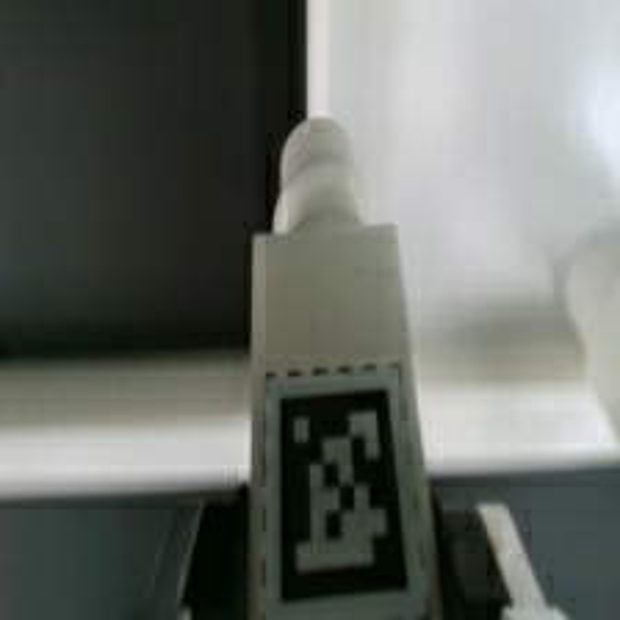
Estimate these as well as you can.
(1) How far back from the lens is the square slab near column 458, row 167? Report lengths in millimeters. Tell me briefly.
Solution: That's 192 mm.
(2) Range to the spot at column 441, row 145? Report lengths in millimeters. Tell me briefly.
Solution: It's roughly 189 mm from the lens.
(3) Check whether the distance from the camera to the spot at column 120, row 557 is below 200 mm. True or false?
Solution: false
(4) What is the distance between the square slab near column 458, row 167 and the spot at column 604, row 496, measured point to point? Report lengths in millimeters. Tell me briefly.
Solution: I'd say 167 mm.
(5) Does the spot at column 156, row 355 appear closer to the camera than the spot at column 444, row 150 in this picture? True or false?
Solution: false
